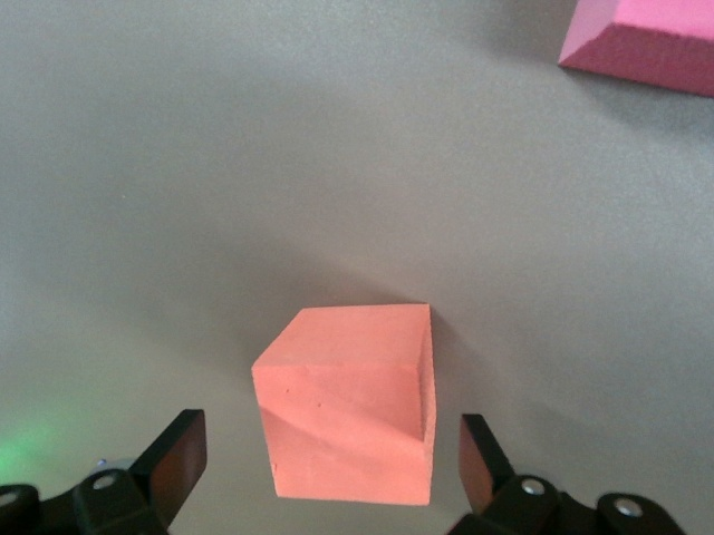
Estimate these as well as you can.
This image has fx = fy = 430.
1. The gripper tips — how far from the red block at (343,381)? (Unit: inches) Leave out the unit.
1.1
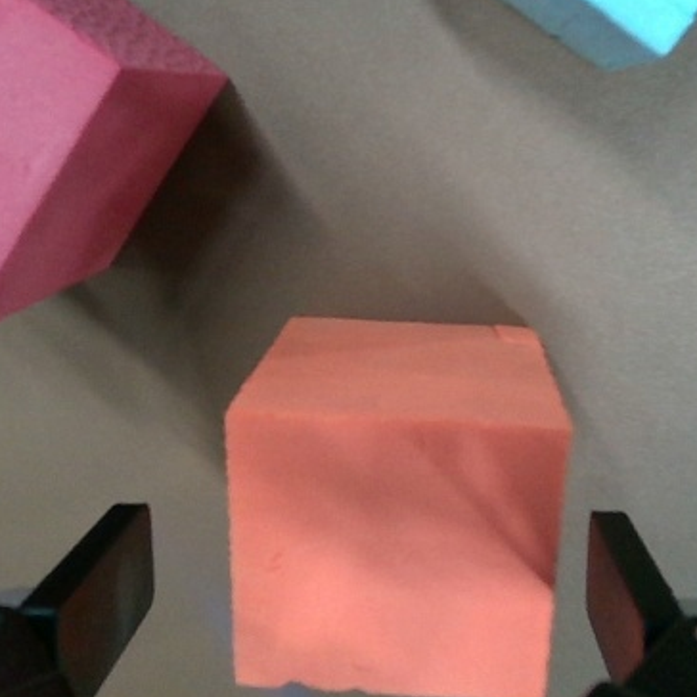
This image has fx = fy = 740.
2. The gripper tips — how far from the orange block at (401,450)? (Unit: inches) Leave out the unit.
1.8
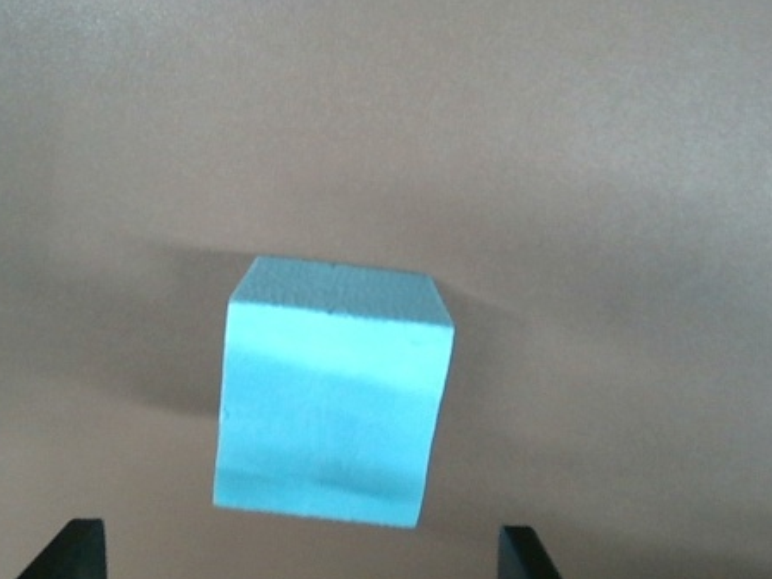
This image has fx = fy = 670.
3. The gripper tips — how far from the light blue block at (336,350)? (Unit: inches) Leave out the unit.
2.1
